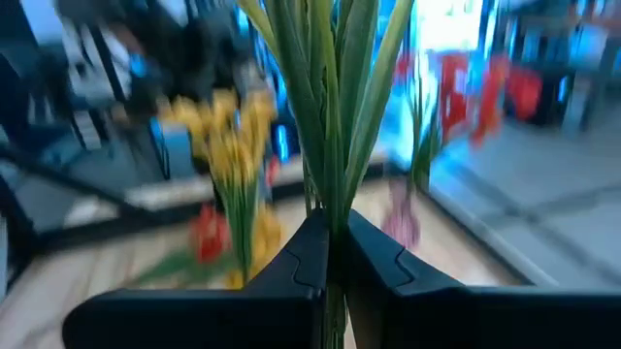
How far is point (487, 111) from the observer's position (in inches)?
13.11

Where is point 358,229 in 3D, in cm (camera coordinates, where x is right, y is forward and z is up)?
(1.4, 8.8, -1.6)

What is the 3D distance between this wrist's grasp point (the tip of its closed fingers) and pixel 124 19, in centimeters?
35.4

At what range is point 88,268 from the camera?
0.532 meters

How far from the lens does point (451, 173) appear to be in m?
2.316

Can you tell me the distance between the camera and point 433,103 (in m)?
0.342

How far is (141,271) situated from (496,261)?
1.816ft

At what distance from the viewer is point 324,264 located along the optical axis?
67 millimetres

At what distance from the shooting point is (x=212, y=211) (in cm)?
61.0

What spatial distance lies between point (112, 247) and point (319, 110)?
0.623 m

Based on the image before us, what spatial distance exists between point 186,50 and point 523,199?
2193mm

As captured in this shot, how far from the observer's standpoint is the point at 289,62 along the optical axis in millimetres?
94

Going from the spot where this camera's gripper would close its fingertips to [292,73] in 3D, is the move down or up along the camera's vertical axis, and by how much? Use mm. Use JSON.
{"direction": "up", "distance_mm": 48}

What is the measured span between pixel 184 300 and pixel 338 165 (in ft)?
0.225

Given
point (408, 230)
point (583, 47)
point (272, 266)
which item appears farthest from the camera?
point (583, 47)

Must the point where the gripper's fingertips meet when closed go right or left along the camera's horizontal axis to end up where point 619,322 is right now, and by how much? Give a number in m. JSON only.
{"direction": "right", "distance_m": 0.024}

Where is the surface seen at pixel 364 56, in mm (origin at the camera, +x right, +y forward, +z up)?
(17, 95, 35)

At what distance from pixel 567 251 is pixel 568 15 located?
213.9cm

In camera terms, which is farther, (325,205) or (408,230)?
(408,230)

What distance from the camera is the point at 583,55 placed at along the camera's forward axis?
2499 millimetres

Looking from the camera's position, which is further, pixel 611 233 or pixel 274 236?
pixel 611 233

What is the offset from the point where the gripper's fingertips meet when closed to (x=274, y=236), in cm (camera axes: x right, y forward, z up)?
(-6.7, 40.5, -8.8)

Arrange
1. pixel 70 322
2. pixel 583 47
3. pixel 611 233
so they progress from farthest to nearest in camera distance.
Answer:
1. pixel 583 47
2. pixel 611 233
3. pixel 70 322

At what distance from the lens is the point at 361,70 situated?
0.315ft

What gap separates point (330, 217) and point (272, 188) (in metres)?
0.590

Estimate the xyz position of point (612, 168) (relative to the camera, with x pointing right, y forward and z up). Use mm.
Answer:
(2101, 2153, 19)

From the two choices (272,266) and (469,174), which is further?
(469,174)
